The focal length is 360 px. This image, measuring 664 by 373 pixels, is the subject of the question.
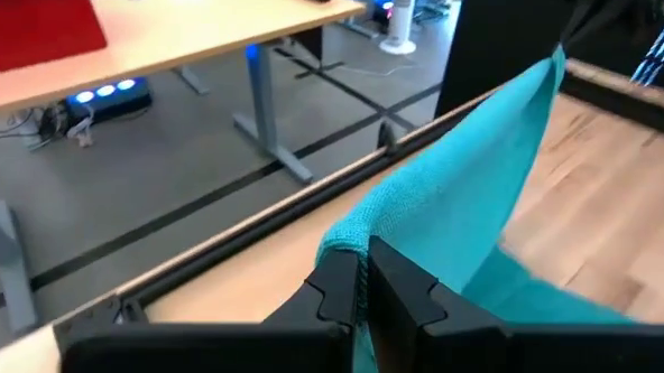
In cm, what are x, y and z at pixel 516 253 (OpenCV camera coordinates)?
(24.4, 8.9, 47.7)

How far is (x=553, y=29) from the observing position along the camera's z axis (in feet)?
4.92

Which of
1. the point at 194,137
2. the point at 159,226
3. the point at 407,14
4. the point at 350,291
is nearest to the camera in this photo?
the point at 350,291

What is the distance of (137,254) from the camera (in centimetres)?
159.6

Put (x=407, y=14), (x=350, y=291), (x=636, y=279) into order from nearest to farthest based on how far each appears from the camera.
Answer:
(x=350, y=291) < (x=636, y=279) < (x=407, y=14)

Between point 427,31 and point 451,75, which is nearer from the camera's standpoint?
point 451,75

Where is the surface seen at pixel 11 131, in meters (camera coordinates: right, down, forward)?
(-2.026, -0.348, 2.266)

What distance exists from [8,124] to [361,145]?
228.2cm

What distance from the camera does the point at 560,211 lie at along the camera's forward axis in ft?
1.76

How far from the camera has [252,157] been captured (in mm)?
2119

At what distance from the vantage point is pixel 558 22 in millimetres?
1474

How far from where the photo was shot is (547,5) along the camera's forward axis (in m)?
1.48

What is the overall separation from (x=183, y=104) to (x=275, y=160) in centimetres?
94.8

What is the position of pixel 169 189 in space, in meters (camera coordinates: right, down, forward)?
(-0.854, 0.018, 1.903)

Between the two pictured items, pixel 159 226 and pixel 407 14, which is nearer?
pixel 159 226

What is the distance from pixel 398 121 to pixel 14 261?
2.17m

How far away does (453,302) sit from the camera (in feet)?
0.22

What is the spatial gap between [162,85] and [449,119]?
2615mm

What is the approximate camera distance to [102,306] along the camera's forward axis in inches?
15.45

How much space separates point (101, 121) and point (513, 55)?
246.8cm

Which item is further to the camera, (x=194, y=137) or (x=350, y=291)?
(x=194, y=137)

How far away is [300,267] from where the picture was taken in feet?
1.50

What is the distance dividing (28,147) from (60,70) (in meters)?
1.59
